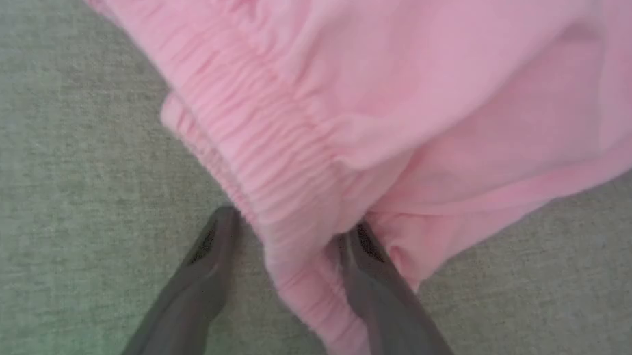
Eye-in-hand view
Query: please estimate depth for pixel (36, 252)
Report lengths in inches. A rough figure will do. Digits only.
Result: 3
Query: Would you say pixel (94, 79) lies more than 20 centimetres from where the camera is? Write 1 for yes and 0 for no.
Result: 0
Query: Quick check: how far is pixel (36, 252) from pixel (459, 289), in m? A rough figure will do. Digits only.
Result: 0.11
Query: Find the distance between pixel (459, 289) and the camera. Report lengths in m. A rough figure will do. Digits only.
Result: 0.10
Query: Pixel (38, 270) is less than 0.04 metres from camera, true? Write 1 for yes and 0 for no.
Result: 0
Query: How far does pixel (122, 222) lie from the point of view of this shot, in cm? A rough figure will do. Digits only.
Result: 8
